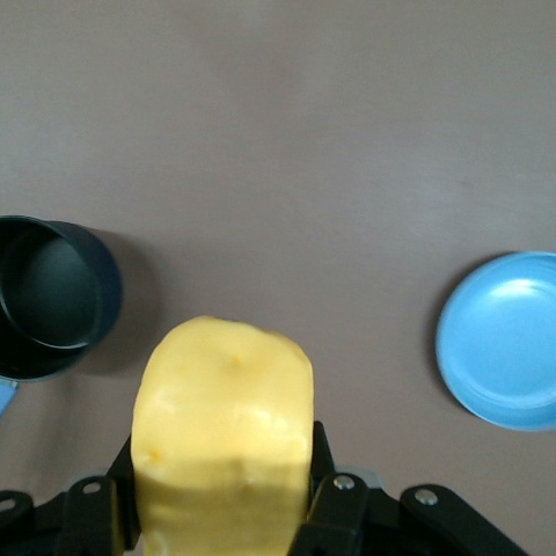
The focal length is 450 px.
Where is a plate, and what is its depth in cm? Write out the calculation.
Position in the image: (529, 333)
Opposite edges: (530, 251), (530, 430)
Size in pixels = 430 - 251 = 179 px
Real size ≈ 19.8 cm
Distance from the camera = focal length * real size / size in pixels = 450 * 19.8 / 179 = 49.8 cm
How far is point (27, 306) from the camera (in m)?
0.54
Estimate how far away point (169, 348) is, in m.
0.14
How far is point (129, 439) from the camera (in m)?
0.14
